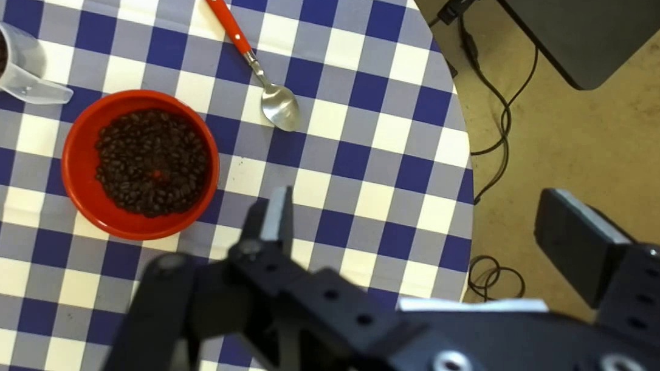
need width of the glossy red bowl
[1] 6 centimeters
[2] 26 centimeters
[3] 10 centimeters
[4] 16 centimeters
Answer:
4
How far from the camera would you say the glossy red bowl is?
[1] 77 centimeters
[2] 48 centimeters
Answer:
2
